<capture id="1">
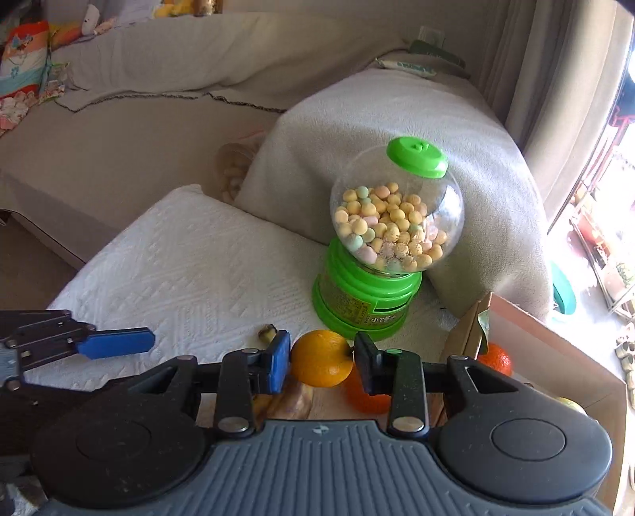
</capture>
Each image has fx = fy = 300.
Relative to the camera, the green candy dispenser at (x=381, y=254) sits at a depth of 180 millimetres.
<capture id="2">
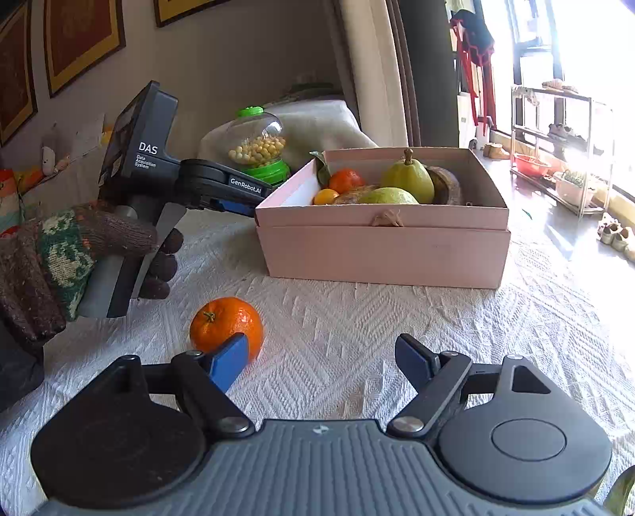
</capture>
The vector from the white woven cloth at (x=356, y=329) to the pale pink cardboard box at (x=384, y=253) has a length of 59 millimetres.
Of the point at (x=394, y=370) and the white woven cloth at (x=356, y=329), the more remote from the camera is the white woven cloth at (x=356, y=329).
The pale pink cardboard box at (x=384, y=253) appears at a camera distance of 215 millimetres.
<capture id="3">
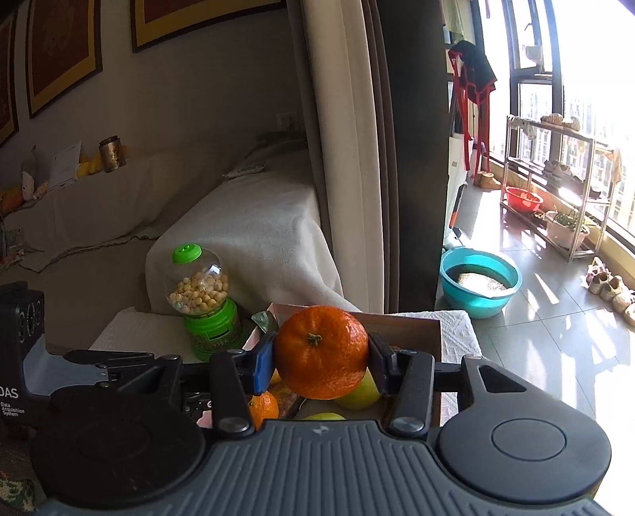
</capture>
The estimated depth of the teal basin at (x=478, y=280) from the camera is 1190 millimetres.
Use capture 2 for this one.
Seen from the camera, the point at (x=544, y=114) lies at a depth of 1694 millimetres.
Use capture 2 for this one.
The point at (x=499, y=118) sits 2457 millimetres from the camera.
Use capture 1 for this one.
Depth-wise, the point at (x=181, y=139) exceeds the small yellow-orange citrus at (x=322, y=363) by 407 millimetres.
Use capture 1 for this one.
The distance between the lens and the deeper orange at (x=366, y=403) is 176 millimetres.
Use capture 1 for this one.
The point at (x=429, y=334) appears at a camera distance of 240 millimetres.
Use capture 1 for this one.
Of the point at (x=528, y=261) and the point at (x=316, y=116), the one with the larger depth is the point at (x=316, y=116).
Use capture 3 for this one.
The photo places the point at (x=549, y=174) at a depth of 1420 millimetres.
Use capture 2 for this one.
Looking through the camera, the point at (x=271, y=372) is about 177 millimetres away.
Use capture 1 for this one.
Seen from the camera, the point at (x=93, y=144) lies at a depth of 525 millimetres.
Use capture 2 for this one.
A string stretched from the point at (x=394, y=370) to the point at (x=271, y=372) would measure 76 millimetres.
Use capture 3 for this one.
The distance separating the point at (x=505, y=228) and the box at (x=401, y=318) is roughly 1922 millimetres.
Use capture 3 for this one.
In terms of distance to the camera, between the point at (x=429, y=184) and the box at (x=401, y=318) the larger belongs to the point at (x=429, y=184).
